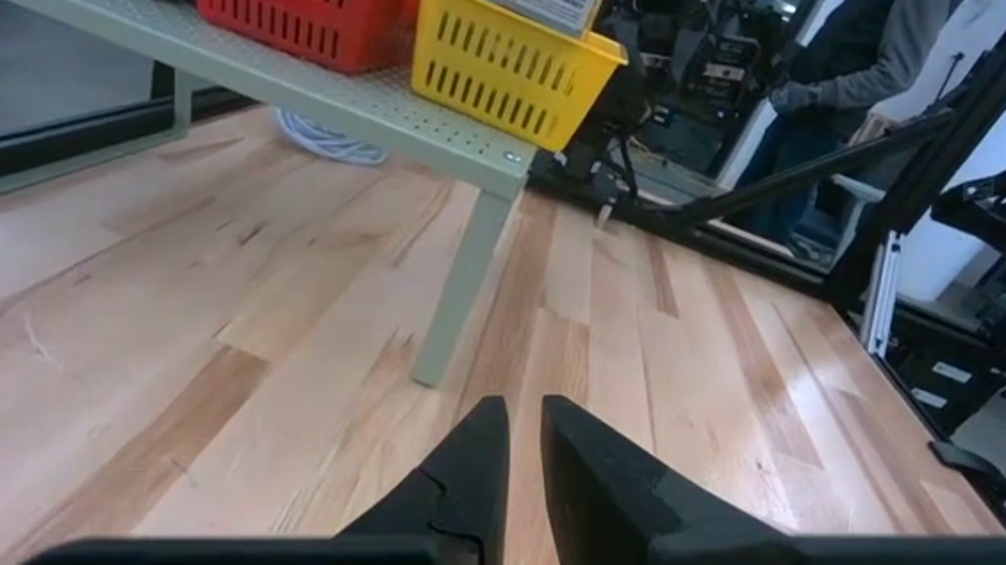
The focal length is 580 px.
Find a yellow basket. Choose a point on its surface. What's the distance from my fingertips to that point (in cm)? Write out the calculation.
Where the fingertips would meet: pixel (530, 418), depth ≈ 11.0 cm
Yellow basket: pixel (502, 68), depth ≈ 29.5 cm
Ahead = object depth − fingertip depth = 29.5 − 11.0 = 18.5 cm
Right of the fingertips ≈ 0.3 cm
Down from the fingertips ≈ -14.7 cm
Total distance = √(ahead² + right² + down²) = √(18.5² + 0.3² + (-14.7)²) = 23.6 cm
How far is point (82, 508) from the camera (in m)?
0.21
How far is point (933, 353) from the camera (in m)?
0.71
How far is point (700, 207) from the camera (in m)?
0.70
